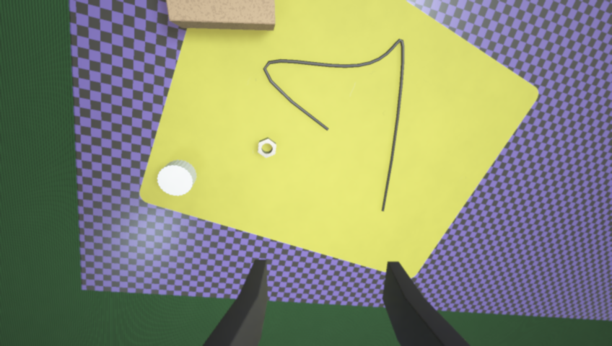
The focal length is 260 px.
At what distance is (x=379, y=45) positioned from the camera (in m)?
0.285

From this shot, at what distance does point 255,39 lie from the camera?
264mm

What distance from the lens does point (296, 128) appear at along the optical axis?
30.3 centimetres

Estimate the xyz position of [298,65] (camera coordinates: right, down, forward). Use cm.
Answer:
(-0.8, -11.5, 27.9)

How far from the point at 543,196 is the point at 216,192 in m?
0.476

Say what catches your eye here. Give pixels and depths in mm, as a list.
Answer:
- cap (177, 177): 282 mm
- nut (267, 153): 301 mm

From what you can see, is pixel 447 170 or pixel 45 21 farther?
pixel 45 21

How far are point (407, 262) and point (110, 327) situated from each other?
5.207 ft

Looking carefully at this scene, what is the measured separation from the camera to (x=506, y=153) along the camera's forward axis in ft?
1.183

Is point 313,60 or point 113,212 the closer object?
point 313,60

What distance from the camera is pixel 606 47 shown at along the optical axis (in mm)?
328

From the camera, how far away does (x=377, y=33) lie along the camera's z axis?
280 mm

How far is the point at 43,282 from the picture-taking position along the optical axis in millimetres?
1170

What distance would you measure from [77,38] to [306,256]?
1.136 feet

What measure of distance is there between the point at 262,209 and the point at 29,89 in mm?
1119

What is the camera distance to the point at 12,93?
2.967 ft

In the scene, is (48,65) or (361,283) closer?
(361,283)

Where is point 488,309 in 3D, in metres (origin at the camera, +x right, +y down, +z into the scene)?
(0.330, 0.247, 0.475)
